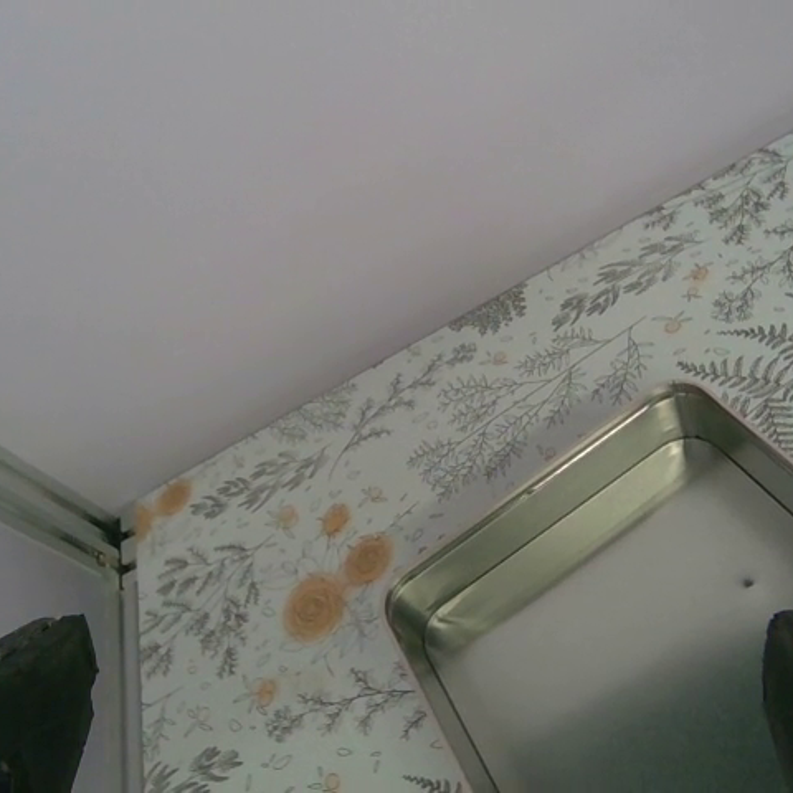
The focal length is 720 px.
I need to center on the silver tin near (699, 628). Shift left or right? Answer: I'm going with right.
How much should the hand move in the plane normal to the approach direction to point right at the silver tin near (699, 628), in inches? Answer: You'd move 4.9 in to the right and 6.2 in down.
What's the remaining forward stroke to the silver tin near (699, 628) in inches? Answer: 6.9 in along the approach axis.
